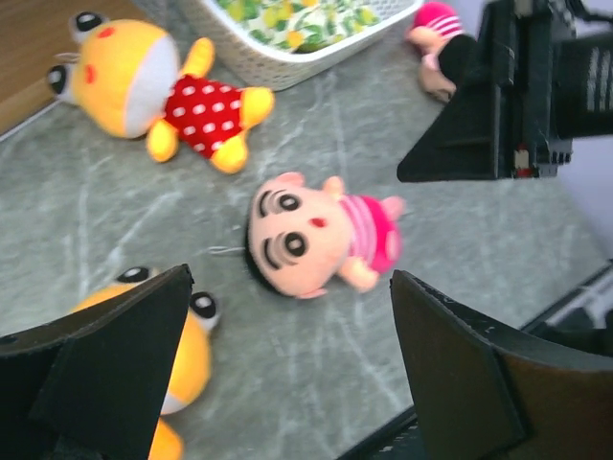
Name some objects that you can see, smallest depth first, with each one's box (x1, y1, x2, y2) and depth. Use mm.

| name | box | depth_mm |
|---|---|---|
| orange plush toy | [71, 266, 220, 460] | 270 |
| pink plush doll | [245, 172, 404, 299] | 329 |
| orange plush toy | [48, 12, 274, 173] | 340 |
| white plastic basket | [177, 0, 423, 91] | 424 |
| pink plush doll | [405, 2, 465, 103] | 582 |

